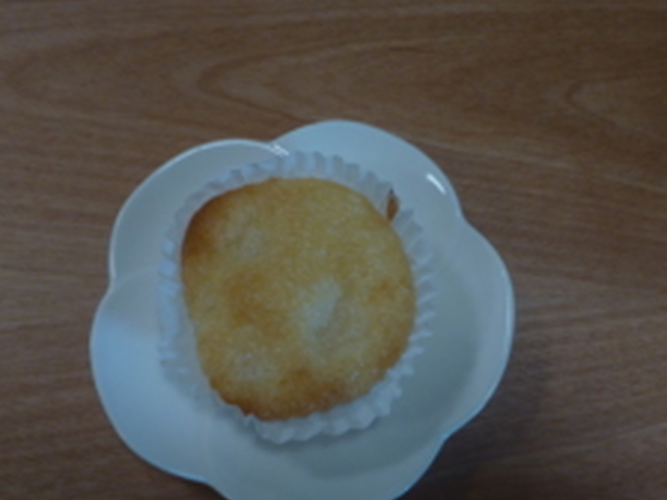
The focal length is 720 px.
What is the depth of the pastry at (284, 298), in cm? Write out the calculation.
Opposite edges: (298, 178), (298, 416)
Physical span ≈ 7.3 cm
Span in pixels = 416 - 178 = 238 px
Distance = focal length · physical span / span in pixels = 720 · 7.3 / 238 = 22.1 cm
